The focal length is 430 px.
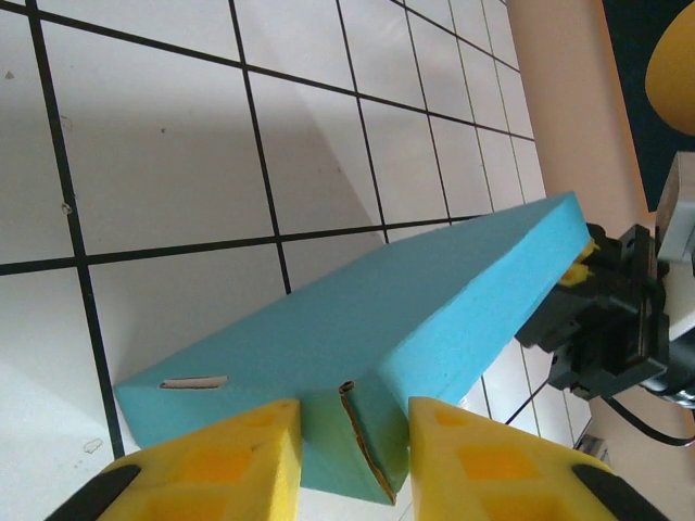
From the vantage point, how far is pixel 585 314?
9.20 inches

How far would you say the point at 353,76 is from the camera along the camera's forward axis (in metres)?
0.317

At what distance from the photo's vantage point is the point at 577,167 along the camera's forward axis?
60.9cm

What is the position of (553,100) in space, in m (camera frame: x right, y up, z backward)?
(0.302, 0.236, -0.620)

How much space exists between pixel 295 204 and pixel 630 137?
0.535m

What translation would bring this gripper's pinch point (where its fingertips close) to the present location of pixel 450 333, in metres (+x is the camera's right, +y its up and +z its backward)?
(0.026, 0.015, -0.020)

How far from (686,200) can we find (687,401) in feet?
0.419

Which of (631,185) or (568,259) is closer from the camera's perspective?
(568,259)

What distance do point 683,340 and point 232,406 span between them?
0.234 meters

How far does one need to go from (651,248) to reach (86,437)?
0.294 metres

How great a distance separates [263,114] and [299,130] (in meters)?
0.027

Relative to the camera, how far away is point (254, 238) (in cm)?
23.0

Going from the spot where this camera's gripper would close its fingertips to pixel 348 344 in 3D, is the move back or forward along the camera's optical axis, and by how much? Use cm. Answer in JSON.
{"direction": "forward", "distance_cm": 2.0}

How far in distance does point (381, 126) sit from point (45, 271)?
0.249 m

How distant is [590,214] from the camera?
60.6 centimetres

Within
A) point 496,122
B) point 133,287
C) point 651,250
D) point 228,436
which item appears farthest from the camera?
point 496,122

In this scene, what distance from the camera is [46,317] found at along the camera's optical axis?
6.14 inches

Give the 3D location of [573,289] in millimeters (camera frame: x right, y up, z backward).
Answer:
(119, -14, -222)

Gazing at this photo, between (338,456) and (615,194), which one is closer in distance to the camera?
(338,456)

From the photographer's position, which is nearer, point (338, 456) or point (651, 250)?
point (338, 456)

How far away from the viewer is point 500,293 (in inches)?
5.43

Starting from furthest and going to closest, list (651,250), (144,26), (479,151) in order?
1. (479,151)
2. (651,250)
3. (144,26)

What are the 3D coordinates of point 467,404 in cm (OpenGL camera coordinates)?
(10.3, -12.0, -36.2)

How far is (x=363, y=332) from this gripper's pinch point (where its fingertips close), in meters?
0.029

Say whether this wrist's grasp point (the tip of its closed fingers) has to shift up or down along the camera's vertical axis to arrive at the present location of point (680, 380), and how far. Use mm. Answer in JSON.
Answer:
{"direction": "down", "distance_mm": 29}

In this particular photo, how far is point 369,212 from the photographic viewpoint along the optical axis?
1.005ft

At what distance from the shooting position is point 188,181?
206 mm
